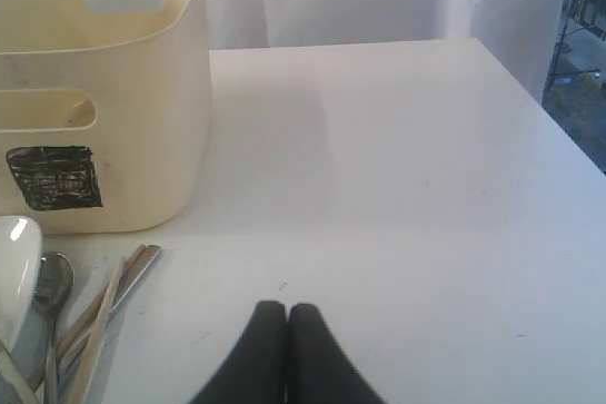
Prompt: Suppose a toy car drives from the large square white plate @ (x=2, y=247) straight to the photo's right side. Does it have to cross the middle of the photo?
Response: yes

Prompt: Laying a cloth over one half of the frame, right or left, which half leaves the spoon @ (x=57, y=275) uncovered?
Response: right

